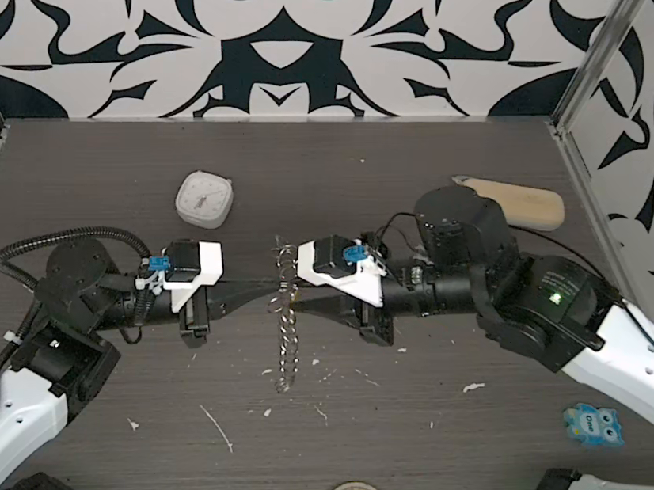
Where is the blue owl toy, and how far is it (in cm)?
(602, 428), 83.3 cm
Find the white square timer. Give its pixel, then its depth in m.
(203, 199), 1.068 m
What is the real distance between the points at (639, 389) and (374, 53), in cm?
81.1
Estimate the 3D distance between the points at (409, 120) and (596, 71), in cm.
35.8
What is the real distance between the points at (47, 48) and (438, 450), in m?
0.95
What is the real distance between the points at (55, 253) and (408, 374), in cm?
60.5
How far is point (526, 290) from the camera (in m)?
0.49
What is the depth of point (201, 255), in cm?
53.2
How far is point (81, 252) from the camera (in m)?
0.55
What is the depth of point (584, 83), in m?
1.17
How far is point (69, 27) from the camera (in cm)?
110.4
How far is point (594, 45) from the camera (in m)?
1.13
